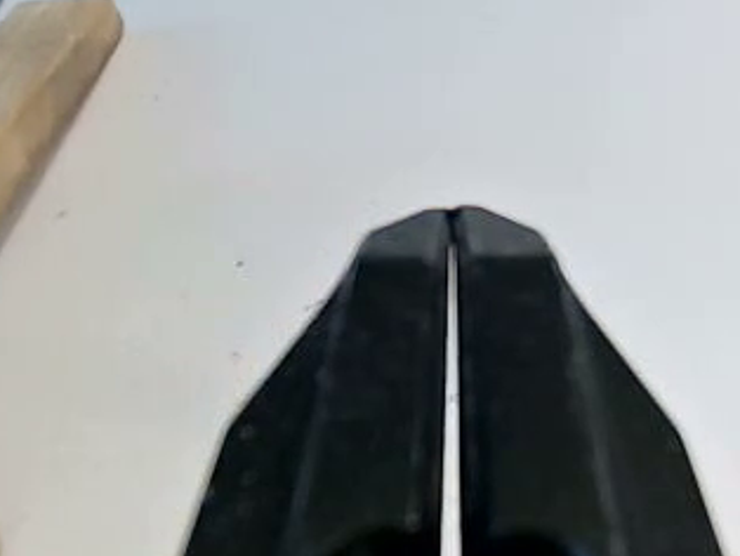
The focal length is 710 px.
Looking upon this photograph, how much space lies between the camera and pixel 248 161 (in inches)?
9.38

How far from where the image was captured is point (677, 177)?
0.20 metres

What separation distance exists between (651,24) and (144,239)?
0.651ft

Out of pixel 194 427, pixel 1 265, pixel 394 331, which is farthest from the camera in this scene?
pixel 1 265

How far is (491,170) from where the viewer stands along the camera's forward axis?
218 millimetres

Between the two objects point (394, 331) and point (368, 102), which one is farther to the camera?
point (368, 102)

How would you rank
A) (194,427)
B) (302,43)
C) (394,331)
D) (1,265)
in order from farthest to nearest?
(302,43) → (1,265) → (194,427) → (394,331)

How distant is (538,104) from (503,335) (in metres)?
0.18

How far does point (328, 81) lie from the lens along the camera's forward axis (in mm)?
263

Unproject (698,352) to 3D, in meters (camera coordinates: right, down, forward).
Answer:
(0.078, 0.018, 0.166)

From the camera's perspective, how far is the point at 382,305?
0.250 ft

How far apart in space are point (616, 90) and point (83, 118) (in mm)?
192

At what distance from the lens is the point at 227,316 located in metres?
0.20

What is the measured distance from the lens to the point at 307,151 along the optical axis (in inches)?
9.33

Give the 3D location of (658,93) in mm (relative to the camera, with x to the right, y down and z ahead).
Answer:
(98, -63, 231)

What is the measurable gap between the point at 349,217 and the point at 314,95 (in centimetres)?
6.8

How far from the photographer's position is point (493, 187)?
0.700ft

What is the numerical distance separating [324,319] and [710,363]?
4.84 inches

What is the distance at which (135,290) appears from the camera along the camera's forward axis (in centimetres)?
20.6

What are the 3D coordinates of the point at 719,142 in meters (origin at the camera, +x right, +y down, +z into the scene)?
(0.109, -0.042, 0.211)

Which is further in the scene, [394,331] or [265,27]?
[265,27]

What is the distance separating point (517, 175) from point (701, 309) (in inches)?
2.68

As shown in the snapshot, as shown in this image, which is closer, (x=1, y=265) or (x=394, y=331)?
(x=394, y=331)
